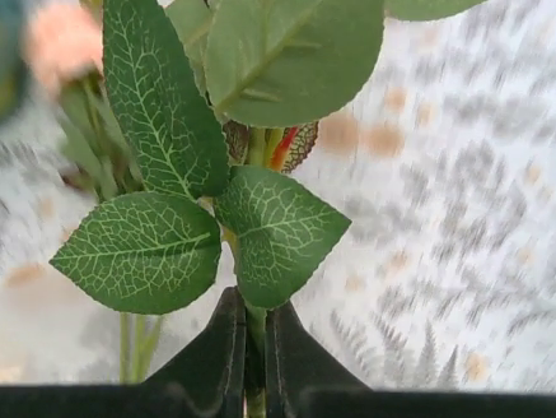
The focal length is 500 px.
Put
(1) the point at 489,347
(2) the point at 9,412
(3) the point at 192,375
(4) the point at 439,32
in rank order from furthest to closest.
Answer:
(4) the point at 439,32, (1) the point at 489,347, (3) the point at 192,375, (2) the point at 9,412

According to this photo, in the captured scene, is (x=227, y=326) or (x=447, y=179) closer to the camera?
(x=227, y=326)

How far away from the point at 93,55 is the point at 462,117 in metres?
0.304

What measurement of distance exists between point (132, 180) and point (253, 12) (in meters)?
0.304

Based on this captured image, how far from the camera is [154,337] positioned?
0.386 m

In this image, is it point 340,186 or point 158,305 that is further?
point 340,186

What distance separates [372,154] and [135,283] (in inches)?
13.00

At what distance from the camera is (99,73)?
1.317 ft

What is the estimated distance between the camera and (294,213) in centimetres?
10.4

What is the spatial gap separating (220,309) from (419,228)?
12.28 inches

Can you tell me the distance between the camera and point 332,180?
41.7cm

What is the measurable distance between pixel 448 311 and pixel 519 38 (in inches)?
9.72

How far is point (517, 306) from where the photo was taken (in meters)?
0.382

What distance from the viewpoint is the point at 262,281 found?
0.106m

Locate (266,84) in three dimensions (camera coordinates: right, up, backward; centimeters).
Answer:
(-0.2, 2.4, -9.9)

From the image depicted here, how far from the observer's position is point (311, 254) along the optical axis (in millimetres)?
103

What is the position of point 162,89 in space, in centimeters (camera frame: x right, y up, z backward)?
(-2.4, 2.4, -10.4)

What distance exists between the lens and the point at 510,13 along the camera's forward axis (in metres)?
0.452

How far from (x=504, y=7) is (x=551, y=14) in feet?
0.132

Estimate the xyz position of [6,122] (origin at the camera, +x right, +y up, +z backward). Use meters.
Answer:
(-0.245, 0.077, -0.445)

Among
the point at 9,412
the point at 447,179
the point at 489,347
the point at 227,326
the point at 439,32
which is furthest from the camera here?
the point at 439,32

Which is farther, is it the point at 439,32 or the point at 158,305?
the point at 439,32

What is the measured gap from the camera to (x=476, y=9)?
1.491ft
